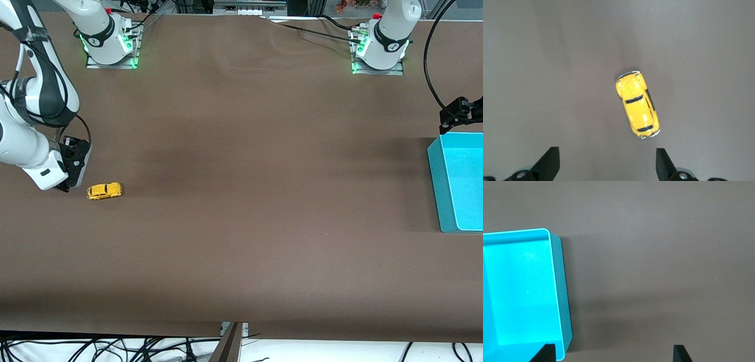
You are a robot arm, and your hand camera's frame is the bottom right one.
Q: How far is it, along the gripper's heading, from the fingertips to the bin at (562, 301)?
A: Looks like 9.8 inches.
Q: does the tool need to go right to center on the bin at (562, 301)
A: No.
